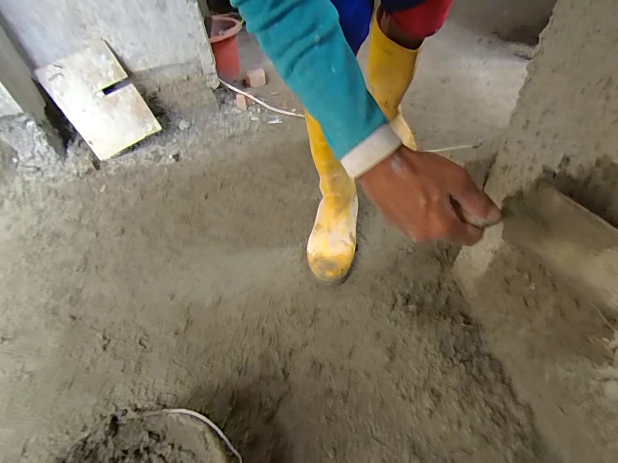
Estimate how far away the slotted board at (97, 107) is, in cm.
104.4
